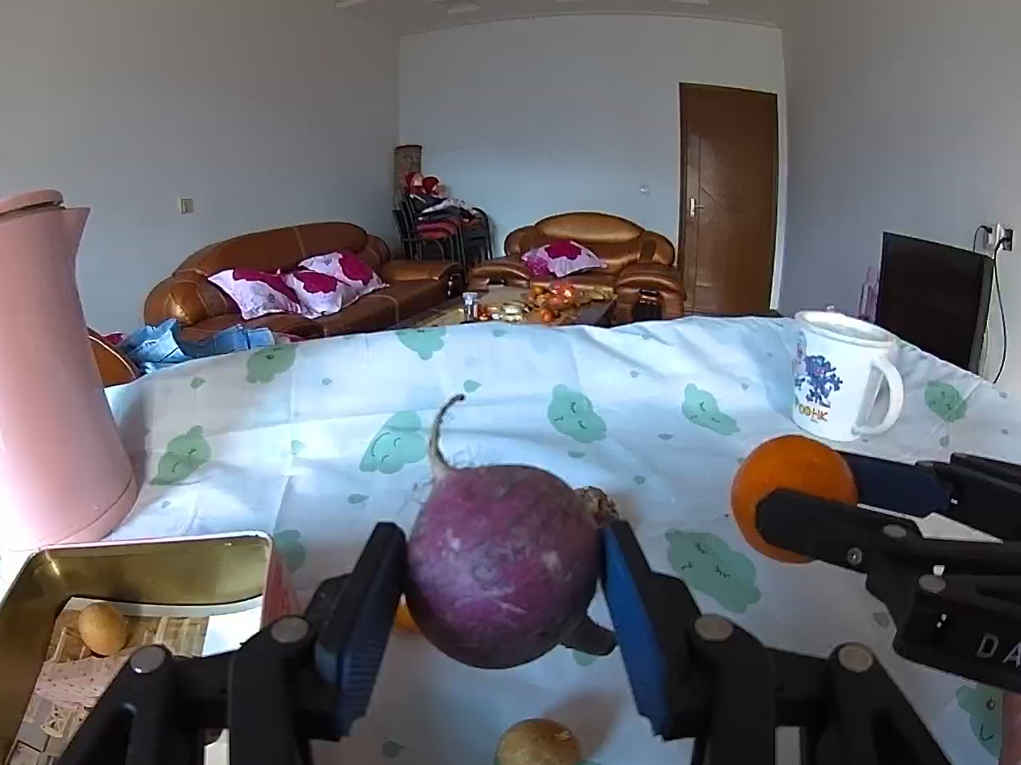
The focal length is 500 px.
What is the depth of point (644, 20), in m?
3.25
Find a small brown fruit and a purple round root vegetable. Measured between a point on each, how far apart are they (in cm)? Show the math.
Small brown fruit: at (538, 750), depth ≈ 13.1 cm
Purple round root vegetable: at (504, 576), depth ≈ 9.3 cm
Gap across the image ≈ 7.8 cm
Depth gap = 13.1 − 9.3 = 3.8 cm
Straight-line distance = √(gap across the image² + depth gap²) = √(7.8² + 3.8²) = 8.7 cm
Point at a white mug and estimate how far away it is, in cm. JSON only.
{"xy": [841, 385], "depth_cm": 34.1}
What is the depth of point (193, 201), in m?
2.31
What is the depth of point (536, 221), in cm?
421.5
